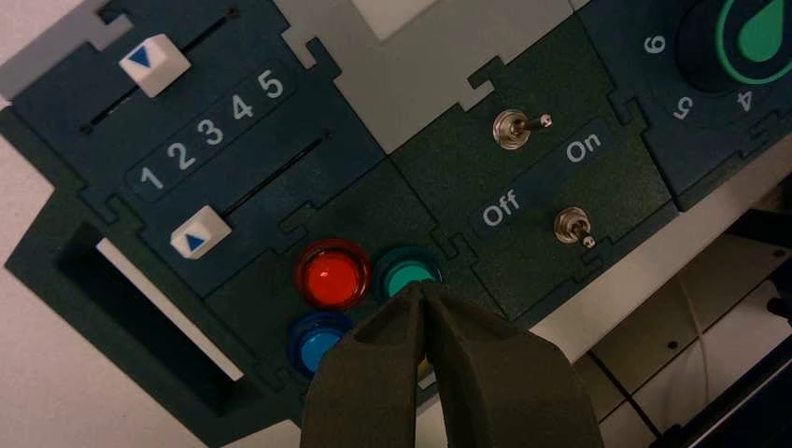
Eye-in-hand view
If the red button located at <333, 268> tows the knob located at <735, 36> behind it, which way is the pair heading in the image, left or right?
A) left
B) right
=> A) left
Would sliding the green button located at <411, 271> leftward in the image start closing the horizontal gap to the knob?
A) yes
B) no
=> B) no
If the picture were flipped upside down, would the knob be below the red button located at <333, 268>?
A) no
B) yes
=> B) yes
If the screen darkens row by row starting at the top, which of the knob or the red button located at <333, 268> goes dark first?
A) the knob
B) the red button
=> A) the knob
